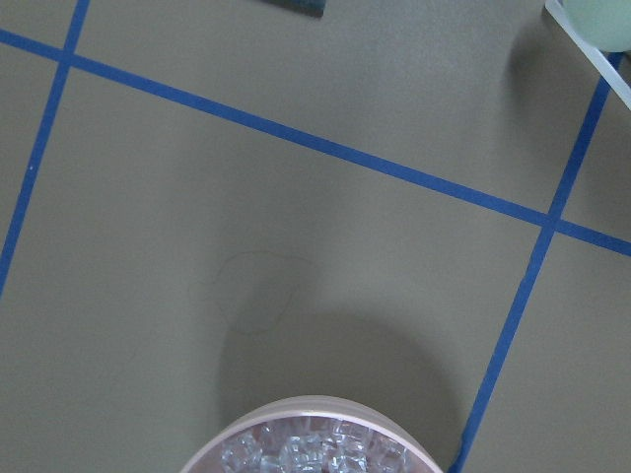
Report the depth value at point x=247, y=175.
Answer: 0.357 metres
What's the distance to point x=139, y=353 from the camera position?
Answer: 0.372 metres
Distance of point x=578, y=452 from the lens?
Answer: 0.352 metres
